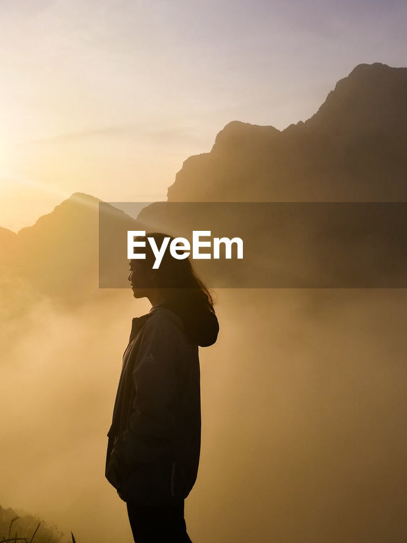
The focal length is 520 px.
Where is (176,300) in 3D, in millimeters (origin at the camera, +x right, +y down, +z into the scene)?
(-163, 179, 3103)

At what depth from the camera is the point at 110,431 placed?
2.94m

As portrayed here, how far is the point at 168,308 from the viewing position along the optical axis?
304 centimetres

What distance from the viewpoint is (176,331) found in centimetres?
292

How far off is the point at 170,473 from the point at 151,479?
11cm

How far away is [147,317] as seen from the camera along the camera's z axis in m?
3.00

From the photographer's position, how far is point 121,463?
2816 millimetres

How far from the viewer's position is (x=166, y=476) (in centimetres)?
285

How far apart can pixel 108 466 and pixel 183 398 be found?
0.56 metres

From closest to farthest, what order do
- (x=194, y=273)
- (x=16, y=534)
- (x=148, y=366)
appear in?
(x=148, y=366) < (x=194, y=273) < (x=16, y=534)

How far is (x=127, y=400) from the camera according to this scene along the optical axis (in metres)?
3.00

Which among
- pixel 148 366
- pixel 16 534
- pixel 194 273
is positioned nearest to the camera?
pixel 148 366

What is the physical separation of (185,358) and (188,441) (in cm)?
47

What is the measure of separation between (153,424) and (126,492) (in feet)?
1.35

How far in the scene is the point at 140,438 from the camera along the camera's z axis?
2779 millimetres

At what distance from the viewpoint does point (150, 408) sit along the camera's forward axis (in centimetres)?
275

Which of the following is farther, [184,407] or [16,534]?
[16,534]

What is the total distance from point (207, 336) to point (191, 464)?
2.39ft

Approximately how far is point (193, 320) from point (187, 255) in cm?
55

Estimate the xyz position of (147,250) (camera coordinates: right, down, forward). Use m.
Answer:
(-0.36, -0.13, 3.25)

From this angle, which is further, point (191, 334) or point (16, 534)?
point (16, 534)

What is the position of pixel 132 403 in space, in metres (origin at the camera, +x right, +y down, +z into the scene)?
(-0.39, 0.73, 2.87)

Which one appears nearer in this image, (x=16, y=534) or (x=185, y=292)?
(x=185, y=292)
